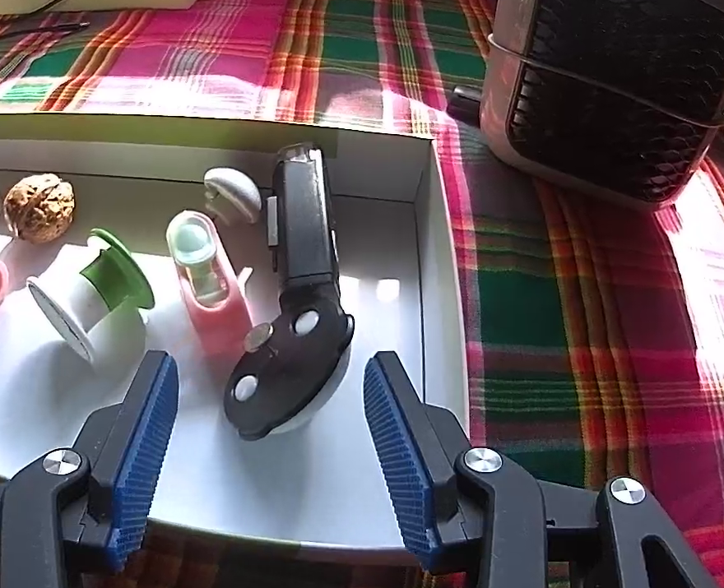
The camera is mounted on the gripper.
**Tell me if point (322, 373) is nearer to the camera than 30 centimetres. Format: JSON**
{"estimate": true}

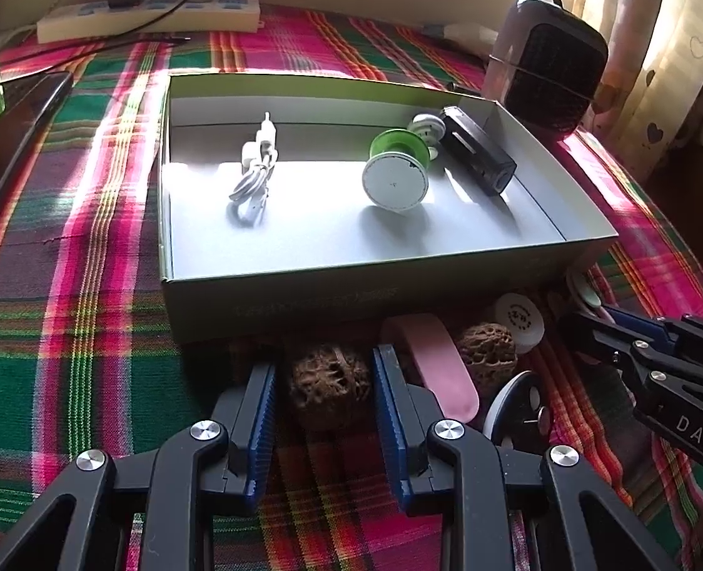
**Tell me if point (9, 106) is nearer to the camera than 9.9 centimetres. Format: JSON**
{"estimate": false}

